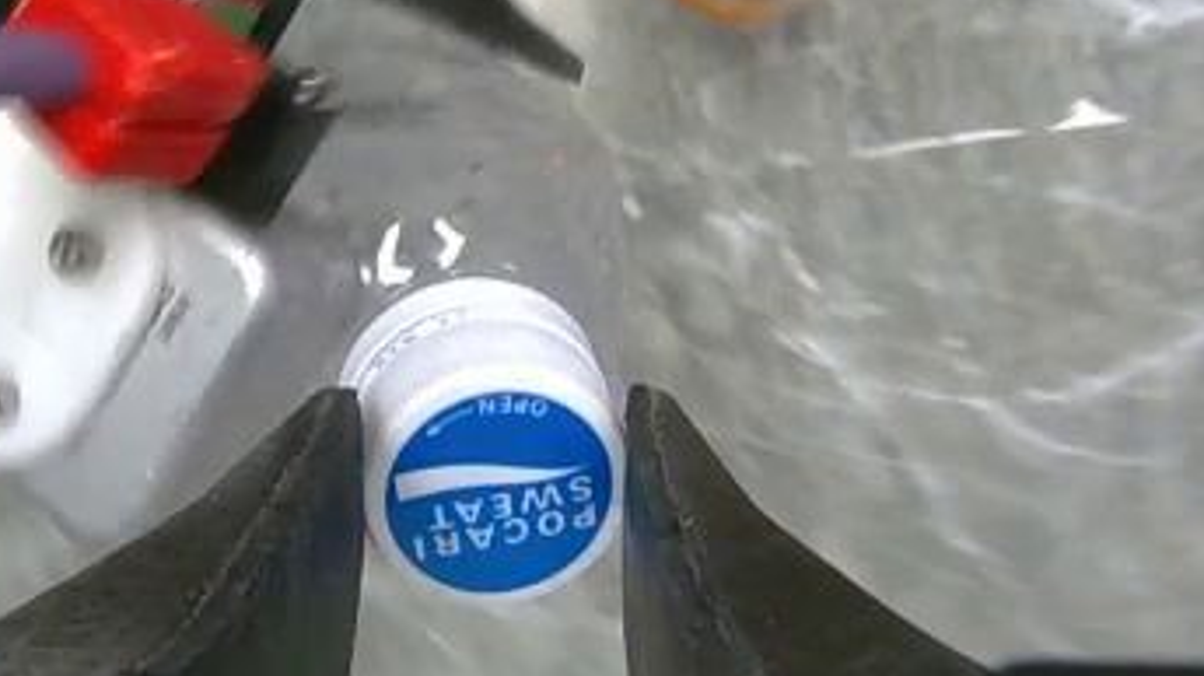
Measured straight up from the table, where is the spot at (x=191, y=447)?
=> 0.295 meters.
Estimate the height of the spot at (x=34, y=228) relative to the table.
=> 0.297 meters.
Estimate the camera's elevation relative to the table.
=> 0.452 meters.
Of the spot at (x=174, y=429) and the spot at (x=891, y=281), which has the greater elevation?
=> The spot at (x=174, y=429).
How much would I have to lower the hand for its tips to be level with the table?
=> 0.305 meters.
